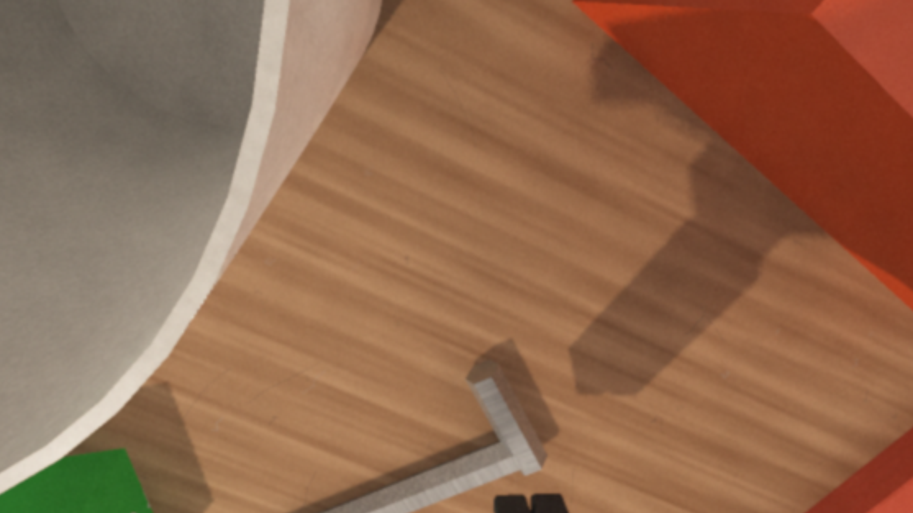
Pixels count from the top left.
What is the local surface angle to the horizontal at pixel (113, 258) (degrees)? 87
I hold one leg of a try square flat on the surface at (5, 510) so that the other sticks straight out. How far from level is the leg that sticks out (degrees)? 0
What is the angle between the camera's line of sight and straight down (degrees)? 23
